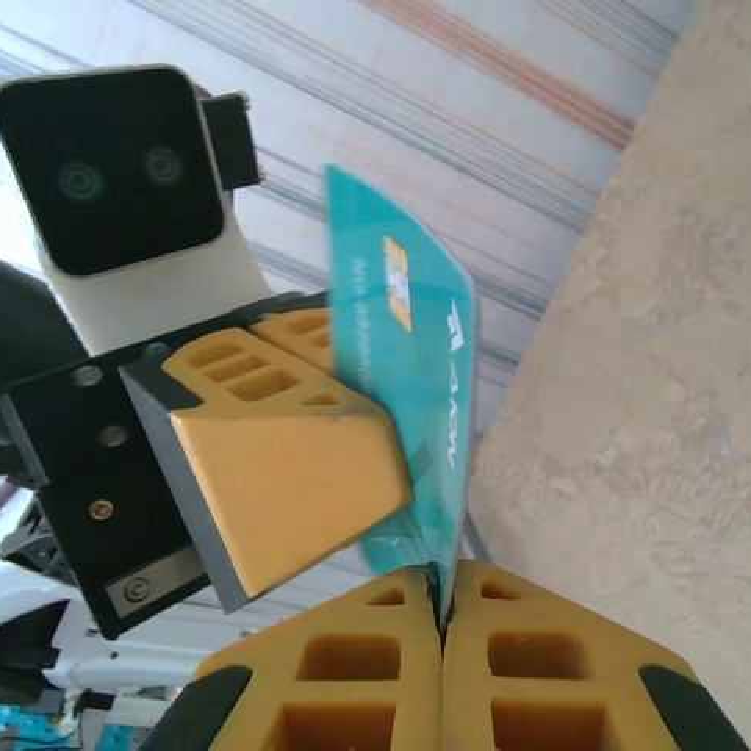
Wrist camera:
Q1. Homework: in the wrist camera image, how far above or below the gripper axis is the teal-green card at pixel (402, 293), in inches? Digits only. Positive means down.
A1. -2

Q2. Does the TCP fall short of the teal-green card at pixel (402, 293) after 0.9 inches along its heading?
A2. no

